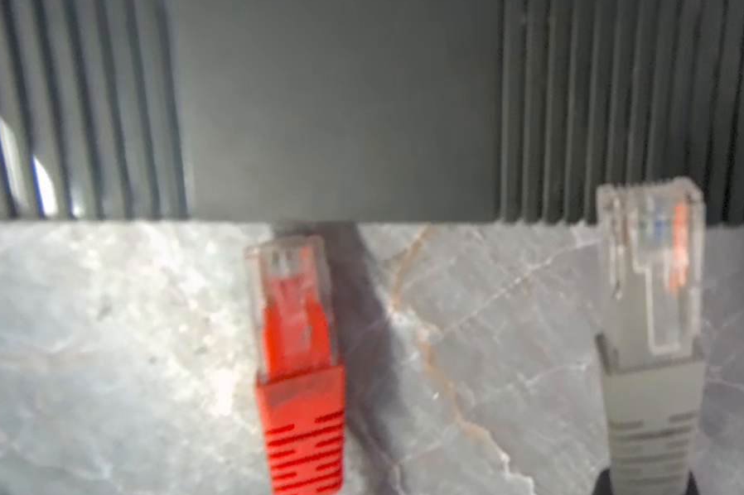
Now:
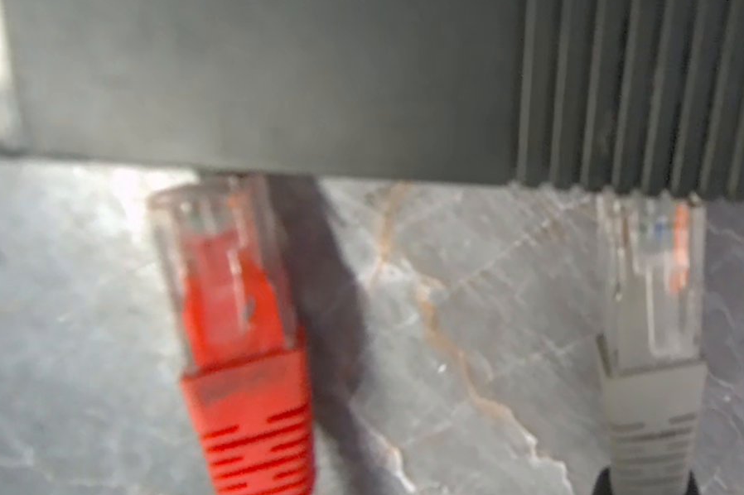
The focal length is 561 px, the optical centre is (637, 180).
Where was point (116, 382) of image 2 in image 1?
[182, 408]
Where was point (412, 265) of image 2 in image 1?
[415, 313]
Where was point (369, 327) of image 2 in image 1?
[380, 363]
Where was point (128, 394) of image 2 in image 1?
[191, 418]
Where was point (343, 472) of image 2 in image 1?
[352, 485]
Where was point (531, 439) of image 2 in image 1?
[505, 457]
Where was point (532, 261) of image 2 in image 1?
[507, 309]
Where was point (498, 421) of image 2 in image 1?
[478, 441]
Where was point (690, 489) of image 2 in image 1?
on the gripper
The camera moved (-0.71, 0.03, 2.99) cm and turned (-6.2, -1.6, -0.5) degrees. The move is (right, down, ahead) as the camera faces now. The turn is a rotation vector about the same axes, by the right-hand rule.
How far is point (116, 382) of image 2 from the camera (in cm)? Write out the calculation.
Match in image 1: (182, 408)
Lens distortion: small, but non-square pixels can throw off triangulation
Depth: about 8.1 cm
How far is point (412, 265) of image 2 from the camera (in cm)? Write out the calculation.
Match in image 1: (415, 313)
Lens distortion: small, but non-square pixels can throw off triangulation
Depth: about 8.3 cm
